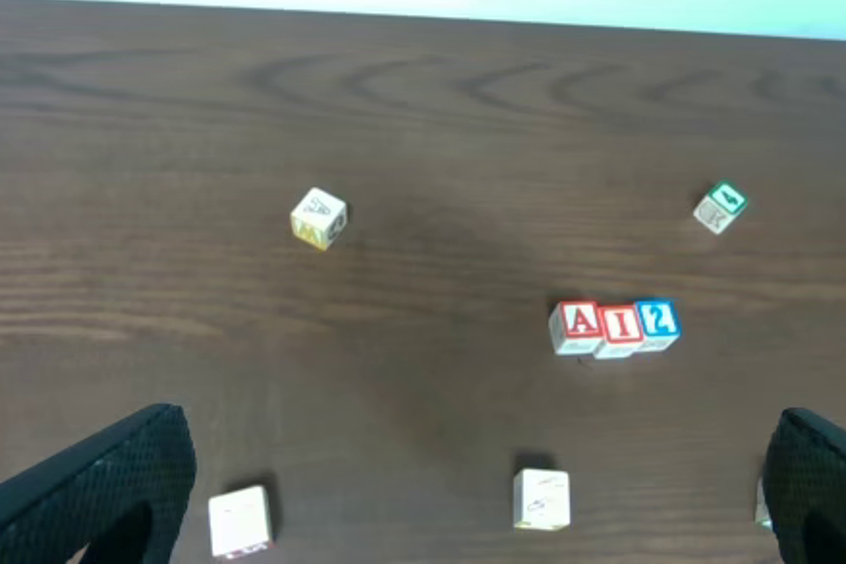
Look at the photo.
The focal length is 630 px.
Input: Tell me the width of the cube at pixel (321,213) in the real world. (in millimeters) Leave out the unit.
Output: 36
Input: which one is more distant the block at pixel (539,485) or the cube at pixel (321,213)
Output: cube
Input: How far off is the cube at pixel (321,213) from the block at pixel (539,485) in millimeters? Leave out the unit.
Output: 244
